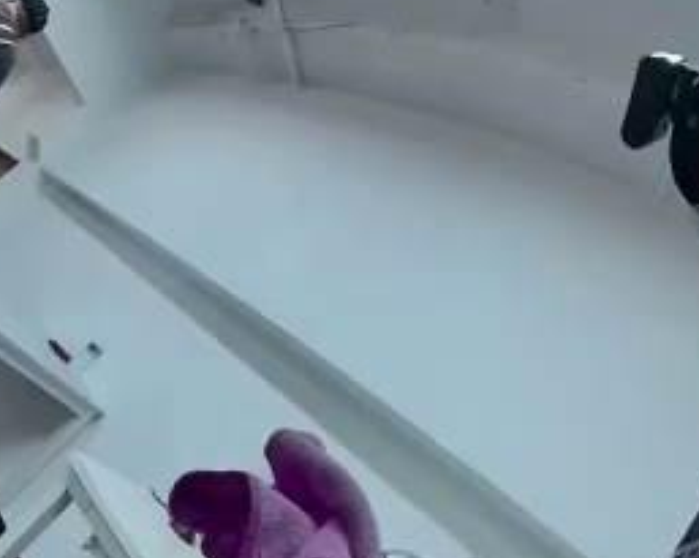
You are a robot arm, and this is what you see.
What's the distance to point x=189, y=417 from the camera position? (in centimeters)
I'd estimate 132.3 centimeters.

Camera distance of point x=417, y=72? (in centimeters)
That's 221.6 centimeters.

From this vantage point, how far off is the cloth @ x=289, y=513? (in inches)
Approximately 5.4 inches.

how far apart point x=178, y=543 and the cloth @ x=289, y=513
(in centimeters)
About 81.2 centimeters.

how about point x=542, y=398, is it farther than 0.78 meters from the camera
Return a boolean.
true

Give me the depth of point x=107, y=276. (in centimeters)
Estimated at 191.4 centimeters.

